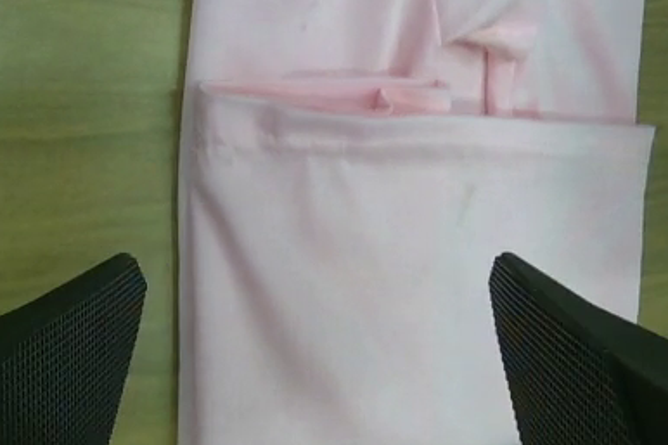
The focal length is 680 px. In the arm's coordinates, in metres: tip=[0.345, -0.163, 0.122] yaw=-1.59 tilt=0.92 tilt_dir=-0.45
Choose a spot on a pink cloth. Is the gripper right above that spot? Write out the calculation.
Pink cloth: at (417, 7)
Going straight down, the gripper lands at: (173, 207)
Gap right in the image: about 0.108 m
Gap up in the image: about 0.081 m
Image right, in the arm's axes = (cos(yaw), sin(yaw)) = (cos(-1.59), sin(-1.59)) = (-0.019, -1.000)
Image up, in the arm's axes = (-sin(yaw), cos(yaw)) = (1.000, -0.019)
Move = gap right * image right + gap up * image up = 0.108 * (-0.019, -1.000) + 0.081 * (1.000, -0.019) = (0.079, -0.110) m
New position = tip + move = (0.345, -0.163) + (0.079, -0.110) = (0.424, -0.273) m
Distance to move = sqrt(0.079^2 + (-0.110)^2) = 0.135 m
Lined up (within 0.02 m)? 0.135 >= 0.02, so no
